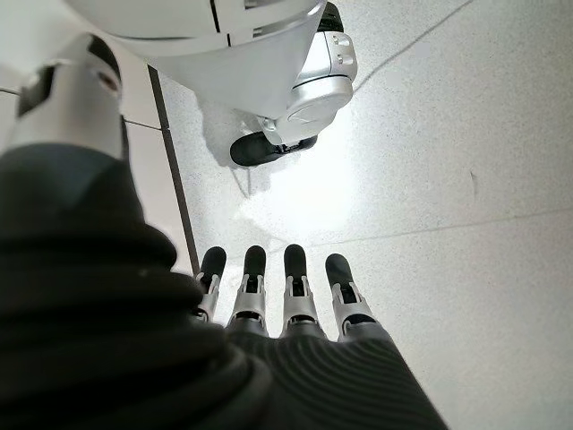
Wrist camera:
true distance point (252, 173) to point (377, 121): 281 millimeters
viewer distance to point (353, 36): 569 millimeters
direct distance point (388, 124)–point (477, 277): 384 millimeters
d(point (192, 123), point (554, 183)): 762 millimeters
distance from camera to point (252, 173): 610 millimeters
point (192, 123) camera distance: 599 millimeters
